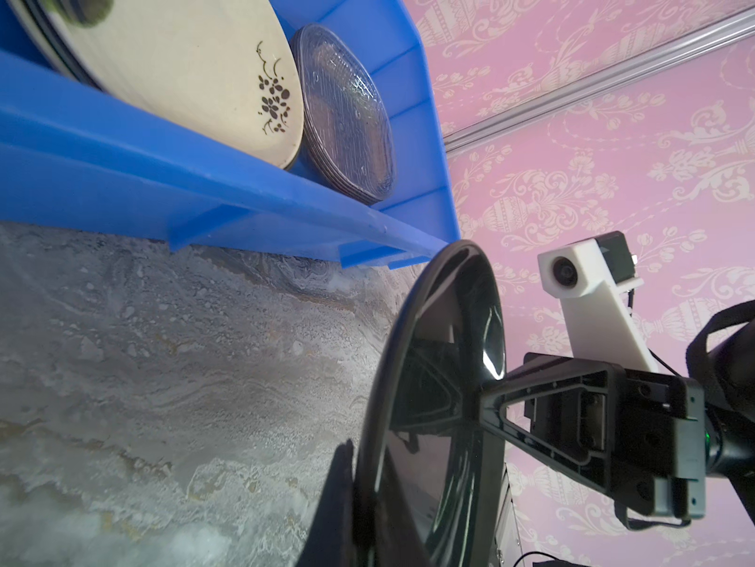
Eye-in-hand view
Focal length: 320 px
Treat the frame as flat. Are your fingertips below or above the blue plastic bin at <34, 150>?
In the frame, the fingertips are below the blue plastic bin at <34, 150>.
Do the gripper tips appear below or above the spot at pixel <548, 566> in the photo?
In the photo, the gripper tips are above the spot at pixel <548, 566>.
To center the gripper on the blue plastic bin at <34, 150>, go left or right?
The blue plastic bin at <34, 150>? left.
